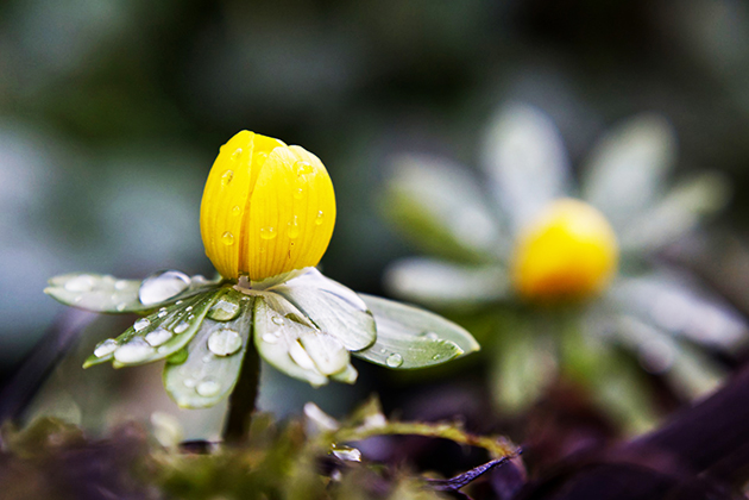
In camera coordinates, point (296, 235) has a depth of 4 in.
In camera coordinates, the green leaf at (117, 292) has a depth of 4 in.
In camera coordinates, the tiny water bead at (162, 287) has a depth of 4 in.
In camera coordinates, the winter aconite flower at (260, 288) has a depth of 4 in.
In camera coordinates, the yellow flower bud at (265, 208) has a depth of 4 in.
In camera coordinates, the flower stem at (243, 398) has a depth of 4 in.
